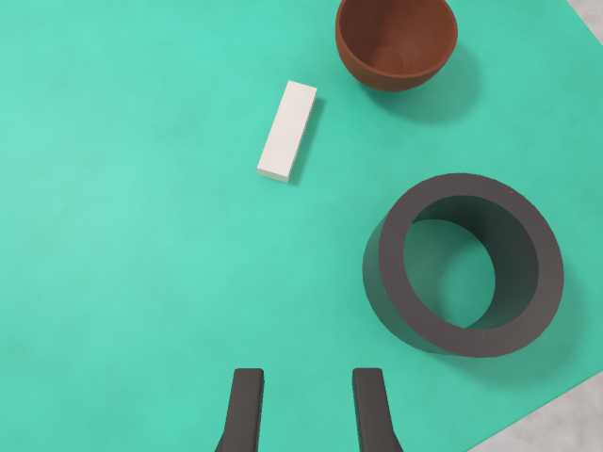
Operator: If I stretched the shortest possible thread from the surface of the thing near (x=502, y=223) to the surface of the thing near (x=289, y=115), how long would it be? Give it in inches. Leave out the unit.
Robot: 3
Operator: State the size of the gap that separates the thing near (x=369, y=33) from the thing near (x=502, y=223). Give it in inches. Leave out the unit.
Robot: 3
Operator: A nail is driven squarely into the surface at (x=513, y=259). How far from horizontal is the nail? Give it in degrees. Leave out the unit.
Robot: 0
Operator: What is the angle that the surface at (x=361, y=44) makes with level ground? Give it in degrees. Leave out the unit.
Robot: 39
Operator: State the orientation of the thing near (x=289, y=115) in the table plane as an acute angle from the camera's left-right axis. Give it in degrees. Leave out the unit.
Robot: 73
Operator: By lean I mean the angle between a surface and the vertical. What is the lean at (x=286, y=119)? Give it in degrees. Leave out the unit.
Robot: 90
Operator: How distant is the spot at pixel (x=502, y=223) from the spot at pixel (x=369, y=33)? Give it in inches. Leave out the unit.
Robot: 7
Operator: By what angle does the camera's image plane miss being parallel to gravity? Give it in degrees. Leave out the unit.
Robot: 74
